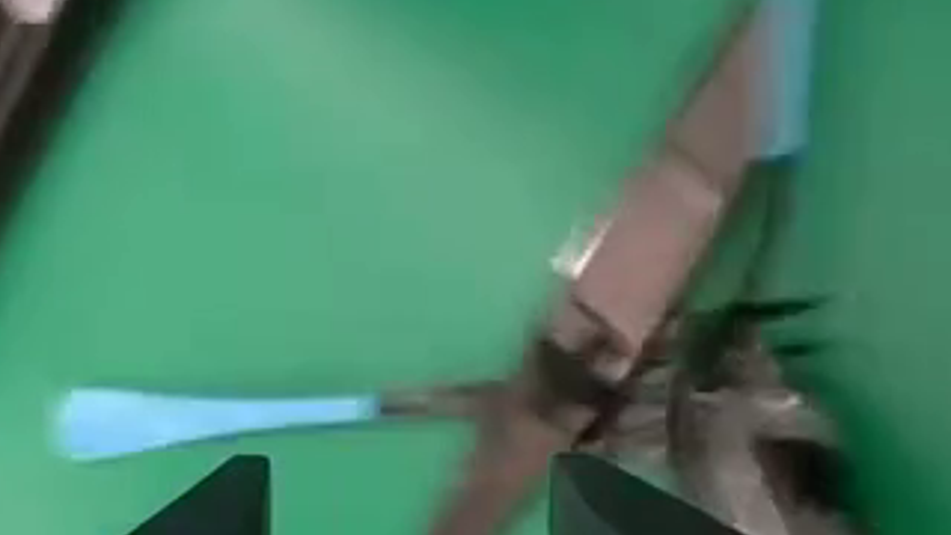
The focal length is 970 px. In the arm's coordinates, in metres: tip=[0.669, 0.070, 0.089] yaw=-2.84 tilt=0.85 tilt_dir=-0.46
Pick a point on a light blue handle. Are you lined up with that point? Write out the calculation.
Light blue handle: pixel (117, 423)
Spot straight below the gripper: (682, 504)
Offset right in the image ≈ -0.149 m
Offset up in the image ≈ 0.023 m
Image right, in the arm's axes = (cos(yaw), sin(yaw)) = (cos(-2.84), sin(-2.84)) = (-0.955, -0.297)
Image up, in the arm's axes = (-sin(yaw), cos(yaw)) = (0.297, -0.955)
Move = offset right * image right + offset up * image up = -0.149 * (-0.955, -0.297) + 0.023 * (0.297, -0.955) = (0.149, 0.022) m
New position = tip + move = (0.669, 0.070) + (0.149, 0.022) = (0.818, 0.092) m
Distance to move = sqrt(0.149^2 + 0.022^2) = 0.151 m
Lined up (within 0.02 m)? 0.151 >= 0.02, so no
